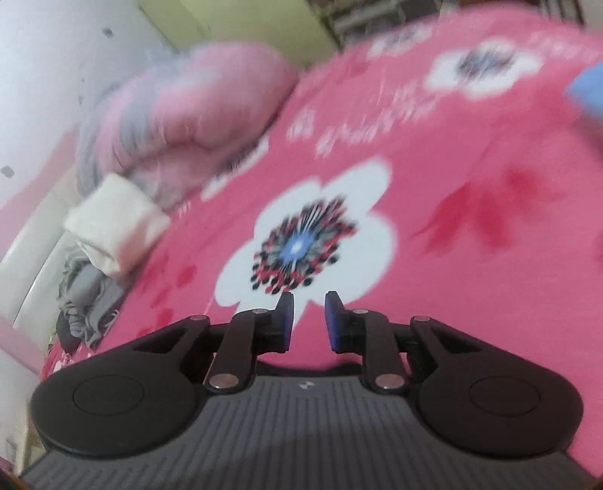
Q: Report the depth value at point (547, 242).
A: 16.4 cm
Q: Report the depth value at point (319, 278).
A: 27.8 cm
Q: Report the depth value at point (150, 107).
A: 55.2 cm
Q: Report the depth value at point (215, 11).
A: 146.8 cm
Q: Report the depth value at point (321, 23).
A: 149.6 cm
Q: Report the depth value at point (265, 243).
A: 36.7 cm
